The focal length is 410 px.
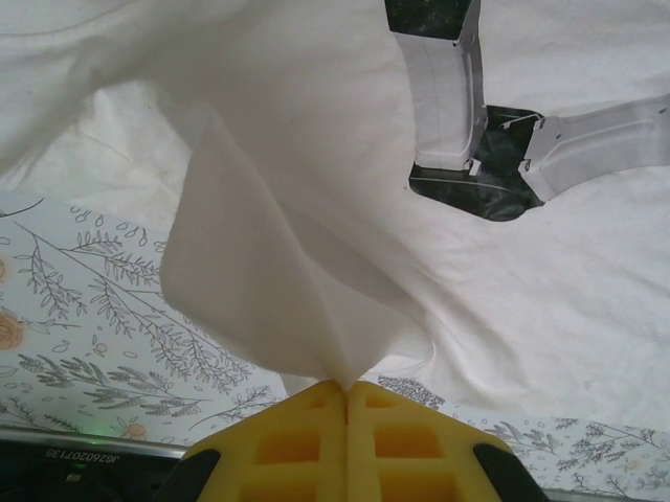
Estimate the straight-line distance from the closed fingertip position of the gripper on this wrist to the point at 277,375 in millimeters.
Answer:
184

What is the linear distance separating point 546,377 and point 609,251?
9.9cm

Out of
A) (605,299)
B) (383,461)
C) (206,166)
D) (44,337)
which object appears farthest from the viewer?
(605,299)

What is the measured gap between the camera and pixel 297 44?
0.19 m

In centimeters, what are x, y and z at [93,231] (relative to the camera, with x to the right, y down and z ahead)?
(-13.2, -1.1, 21.7)

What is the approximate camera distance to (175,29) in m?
0.19

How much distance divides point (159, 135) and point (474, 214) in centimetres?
17.5

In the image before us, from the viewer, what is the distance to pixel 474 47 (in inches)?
7.98

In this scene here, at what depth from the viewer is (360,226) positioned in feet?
0.76

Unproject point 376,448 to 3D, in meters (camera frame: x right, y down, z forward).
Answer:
(0.006, 0.033, 0.069)

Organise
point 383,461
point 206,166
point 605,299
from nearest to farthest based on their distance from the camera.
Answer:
point 383,461 → point 206,166 → point 605,299

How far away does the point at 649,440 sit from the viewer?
331 mm

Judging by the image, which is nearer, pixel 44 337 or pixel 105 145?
pixel 105 145

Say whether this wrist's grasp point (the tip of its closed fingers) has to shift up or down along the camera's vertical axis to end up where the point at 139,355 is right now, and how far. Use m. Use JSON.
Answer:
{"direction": "down", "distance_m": 0.029}

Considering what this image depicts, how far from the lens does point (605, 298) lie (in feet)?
0.89

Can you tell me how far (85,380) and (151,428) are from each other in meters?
0.05

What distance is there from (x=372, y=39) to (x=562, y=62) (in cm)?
10.1

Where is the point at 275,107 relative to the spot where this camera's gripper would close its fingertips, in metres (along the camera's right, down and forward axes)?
(-0.033, -0.107, 0.110)

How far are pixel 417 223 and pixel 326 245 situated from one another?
0.05 metres

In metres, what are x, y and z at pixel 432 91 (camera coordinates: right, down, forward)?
(0.048, -0.082, 0.209)

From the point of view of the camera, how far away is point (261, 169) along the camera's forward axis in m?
0.21

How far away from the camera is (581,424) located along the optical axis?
0.32m

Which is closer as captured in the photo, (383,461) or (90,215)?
(383,461)

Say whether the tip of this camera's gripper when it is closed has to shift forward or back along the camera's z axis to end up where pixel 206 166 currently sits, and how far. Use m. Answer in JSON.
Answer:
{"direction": "forward", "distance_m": 0.093}

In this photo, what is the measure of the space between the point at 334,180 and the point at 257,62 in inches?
2.73

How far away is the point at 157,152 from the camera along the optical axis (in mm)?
201

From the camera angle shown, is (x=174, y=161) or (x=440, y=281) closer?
(x=174, y=161)
